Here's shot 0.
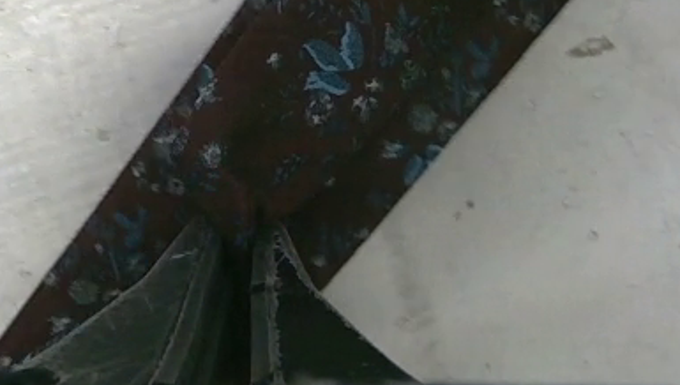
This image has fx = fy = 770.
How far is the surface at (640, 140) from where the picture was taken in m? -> Approx. 0.192 meters
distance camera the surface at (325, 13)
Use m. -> Approx. 0.157 meters
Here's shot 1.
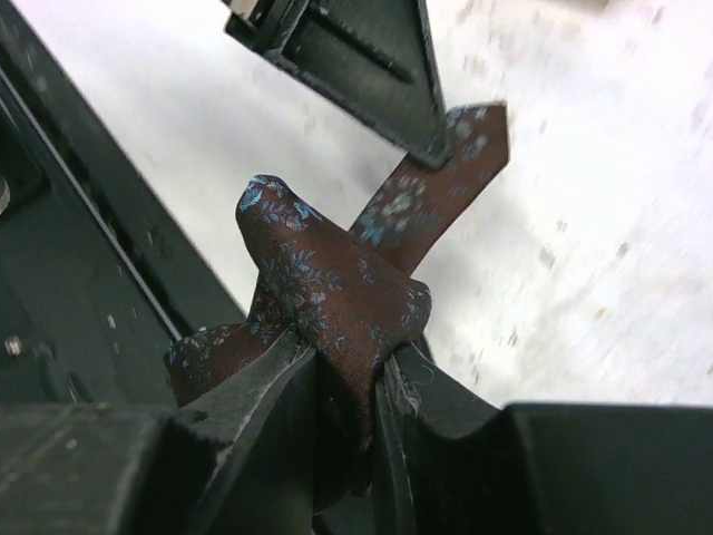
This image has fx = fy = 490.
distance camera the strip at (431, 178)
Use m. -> Approx. 0.193 meters
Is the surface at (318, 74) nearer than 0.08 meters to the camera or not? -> No
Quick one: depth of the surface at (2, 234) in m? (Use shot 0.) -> Approx. 0.166 meters
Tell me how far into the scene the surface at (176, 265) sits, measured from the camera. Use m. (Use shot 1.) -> Approx. 0.296 meters
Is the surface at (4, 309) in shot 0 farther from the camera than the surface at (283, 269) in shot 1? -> Yes
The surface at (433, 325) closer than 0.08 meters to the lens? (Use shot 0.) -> No
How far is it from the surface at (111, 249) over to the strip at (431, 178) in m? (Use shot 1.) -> Approx. 0.214 meters
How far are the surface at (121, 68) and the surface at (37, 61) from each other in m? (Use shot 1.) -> Approx. 0.071 meters
